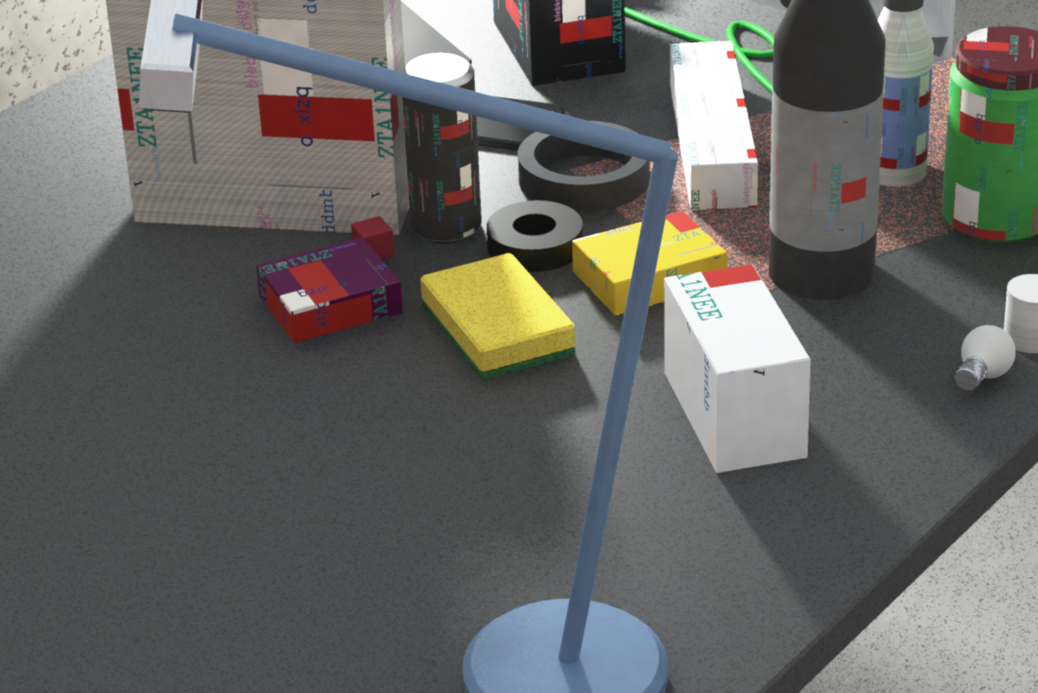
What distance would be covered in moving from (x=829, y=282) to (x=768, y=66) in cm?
36.5

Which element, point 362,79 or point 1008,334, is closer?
point 362,79

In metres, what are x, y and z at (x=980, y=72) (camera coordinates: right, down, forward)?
(0.325, -0.193, 1.850)

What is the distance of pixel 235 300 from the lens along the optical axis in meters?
1.889

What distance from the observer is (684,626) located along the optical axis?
61.53 inches

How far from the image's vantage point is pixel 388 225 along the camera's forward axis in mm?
1925

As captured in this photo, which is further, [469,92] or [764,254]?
[764,254]

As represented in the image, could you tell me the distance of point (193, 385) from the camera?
70.77 inches

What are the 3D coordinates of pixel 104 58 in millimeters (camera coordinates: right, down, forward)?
(-350, -244, 2222)

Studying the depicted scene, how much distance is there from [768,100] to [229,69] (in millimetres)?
463

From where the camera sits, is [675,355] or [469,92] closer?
[469,92]

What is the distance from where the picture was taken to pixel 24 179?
2.049 meters

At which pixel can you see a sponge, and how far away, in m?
[497,316], 1.810 m

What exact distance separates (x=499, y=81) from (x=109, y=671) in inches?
30.38

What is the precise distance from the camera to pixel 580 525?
165.0cm

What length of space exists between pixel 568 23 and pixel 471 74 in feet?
0.859

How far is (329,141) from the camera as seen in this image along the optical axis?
75.67 inches

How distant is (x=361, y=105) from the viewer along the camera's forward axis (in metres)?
1.901
